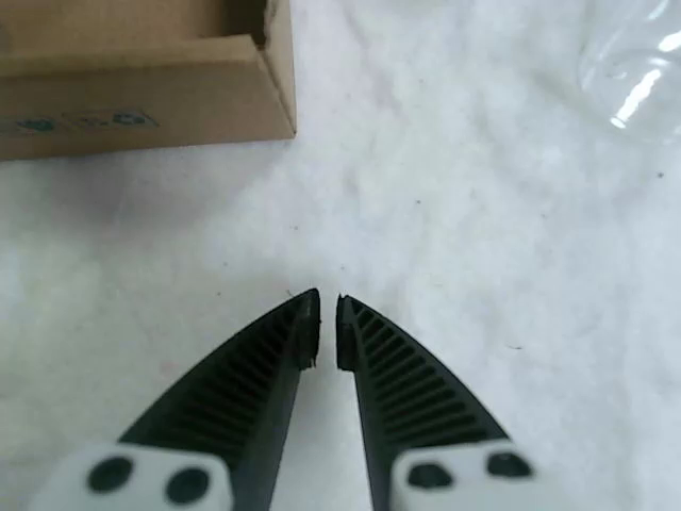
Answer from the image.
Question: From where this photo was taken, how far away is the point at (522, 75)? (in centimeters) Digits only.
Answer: 16.2

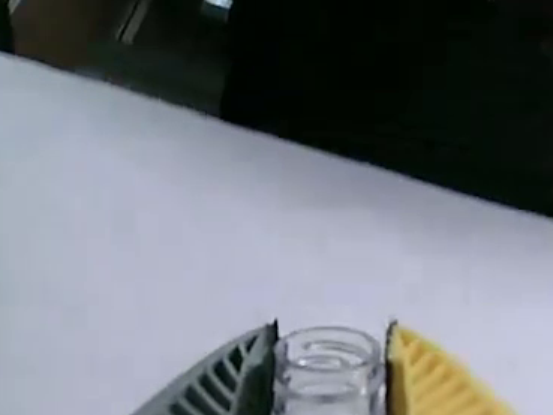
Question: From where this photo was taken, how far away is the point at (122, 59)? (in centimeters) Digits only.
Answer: 148.4

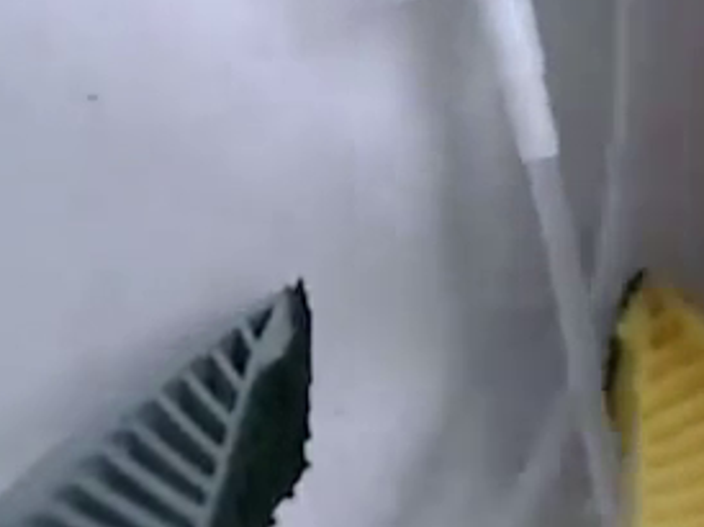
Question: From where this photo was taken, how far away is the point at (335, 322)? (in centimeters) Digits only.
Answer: 13.5

